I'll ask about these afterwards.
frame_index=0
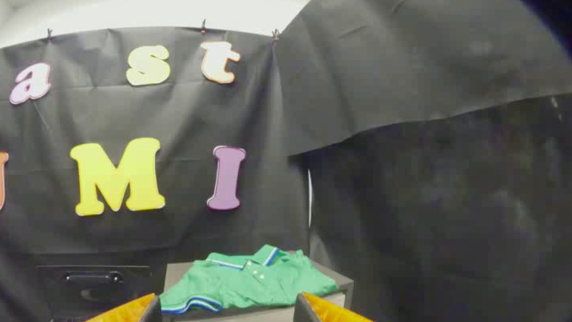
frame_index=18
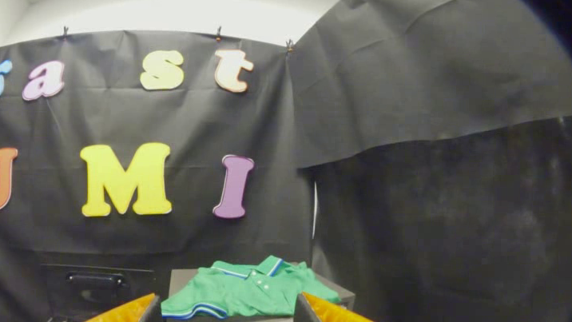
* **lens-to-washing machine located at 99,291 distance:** 472 mm.
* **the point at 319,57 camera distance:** 907 mm.
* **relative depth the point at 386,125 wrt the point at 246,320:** 315 mm.
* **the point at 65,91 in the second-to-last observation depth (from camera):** 759 mm.
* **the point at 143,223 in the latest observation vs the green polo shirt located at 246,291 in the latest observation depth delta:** 417 mm.
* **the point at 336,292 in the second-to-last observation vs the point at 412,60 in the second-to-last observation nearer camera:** The point at 336,292 in the second-to-last observation.
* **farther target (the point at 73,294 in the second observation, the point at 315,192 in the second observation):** The point at 315,192 in the second observation.
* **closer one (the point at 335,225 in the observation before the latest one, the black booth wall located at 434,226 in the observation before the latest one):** The black booth wall located at 434,226 in the observation before the latest one.
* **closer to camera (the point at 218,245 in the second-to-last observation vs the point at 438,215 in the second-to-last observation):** The point at 438,215 in the second-to-last observation.
